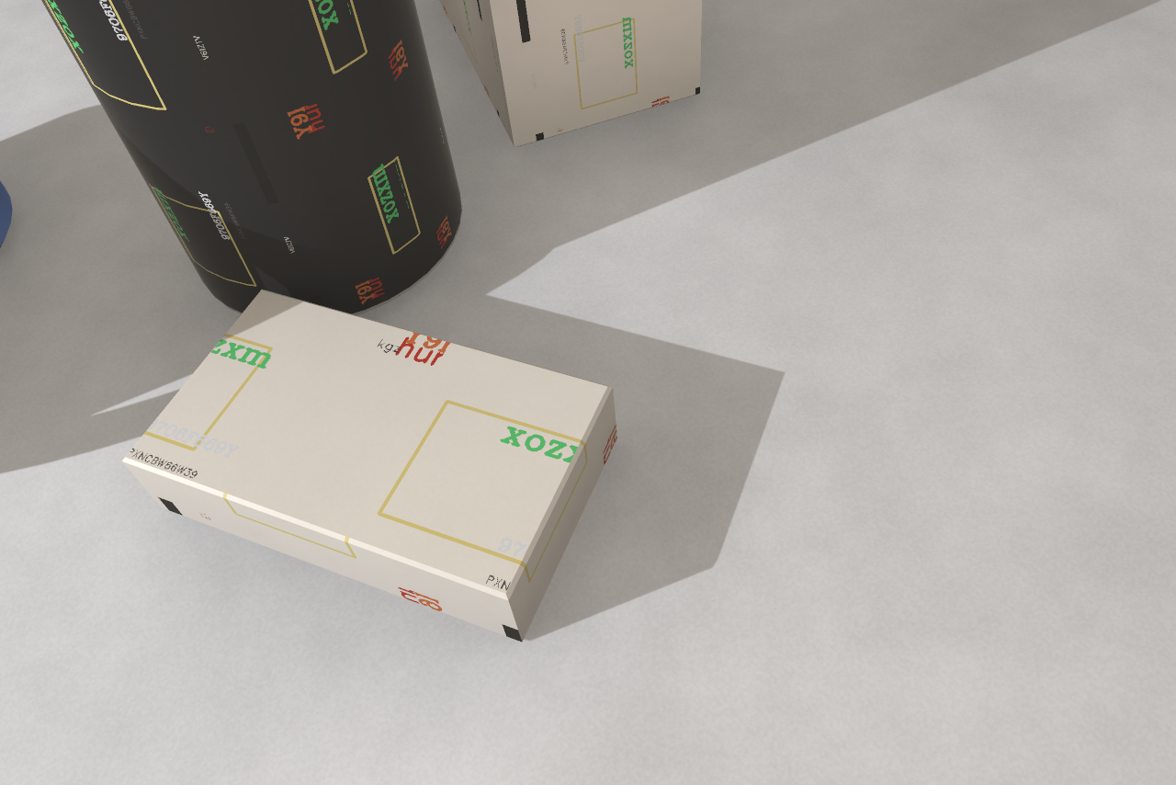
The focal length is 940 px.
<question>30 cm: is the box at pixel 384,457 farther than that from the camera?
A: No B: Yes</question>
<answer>A</answer>
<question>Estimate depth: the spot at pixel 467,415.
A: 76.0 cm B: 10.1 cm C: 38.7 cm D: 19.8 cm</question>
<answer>D</answer>
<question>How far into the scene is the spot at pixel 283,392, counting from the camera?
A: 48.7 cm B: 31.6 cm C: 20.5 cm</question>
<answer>C</answer>
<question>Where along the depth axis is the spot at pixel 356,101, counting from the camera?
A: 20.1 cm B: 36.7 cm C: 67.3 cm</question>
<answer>A</answer>
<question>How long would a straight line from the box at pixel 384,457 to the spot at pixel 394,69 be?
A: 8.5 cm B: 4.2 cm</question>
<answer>A</answer>
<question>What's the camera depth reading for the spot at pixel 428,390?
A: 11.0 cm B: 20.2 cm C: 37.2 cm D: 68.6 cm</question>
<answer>B</answer>
